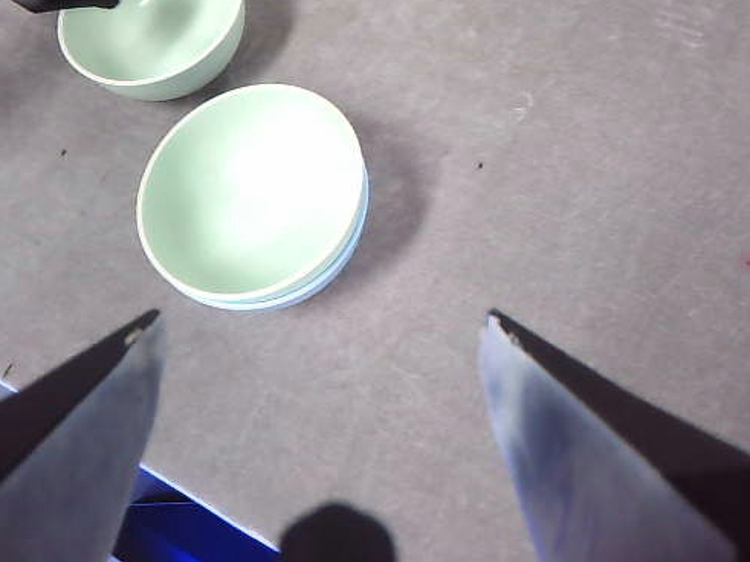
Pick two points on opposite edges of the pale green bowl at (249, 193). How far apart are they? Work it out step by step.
Physical size ≈ 13.5 cm
Edges: (141, 238), (359, 151)
Size in pixels = sqrt((359 - 141)^2 + (238 - 151)^2) = 235 px
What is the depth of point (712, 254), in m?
0.393
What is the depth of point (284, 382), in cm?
40.7
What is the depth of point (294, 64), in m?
0.508
